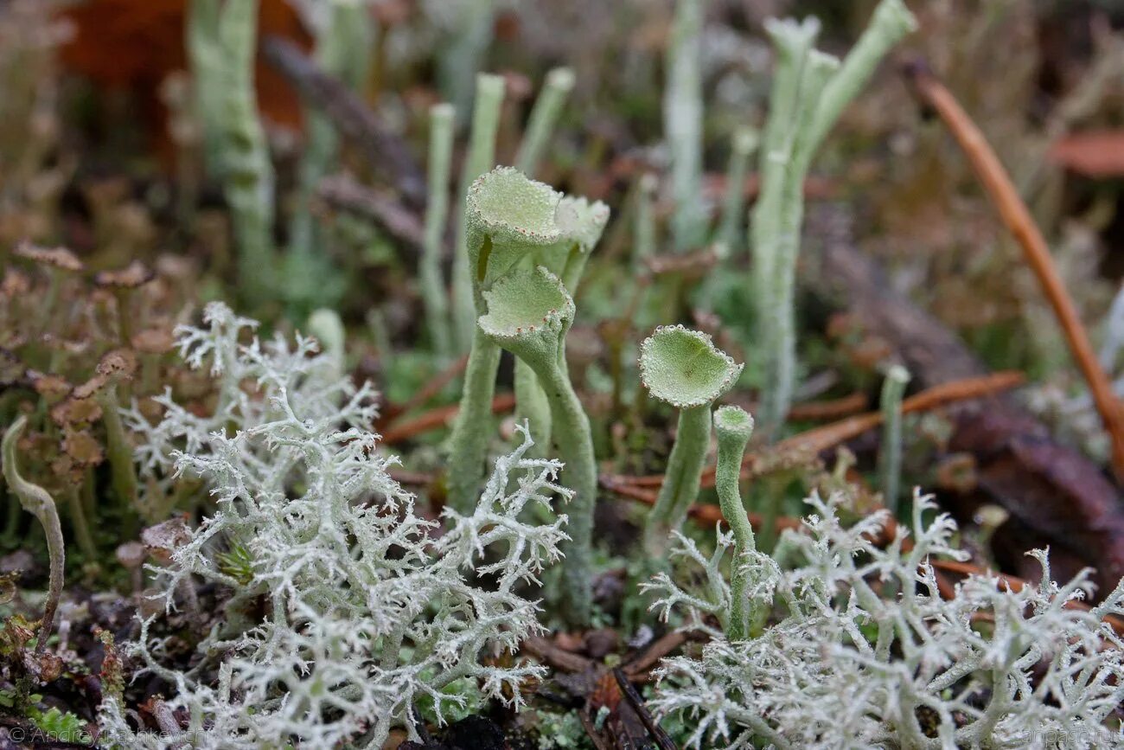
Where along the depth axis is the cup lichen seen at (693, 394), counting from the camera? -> It's about 74 millimeters away.
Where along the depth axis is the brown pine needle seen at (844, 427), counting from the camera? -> It's about 96 millimeters away.
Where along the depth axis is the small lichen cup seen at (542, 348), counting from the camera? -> It's about 73 millimeters away.
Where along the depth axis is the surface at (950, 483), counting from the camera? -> It's about 94 millimeters away.
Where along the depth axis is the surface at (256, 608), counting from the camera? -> It's about 79 millimeters away.
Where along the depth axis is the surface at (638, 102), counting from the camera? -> It's about 135 millimeters away.
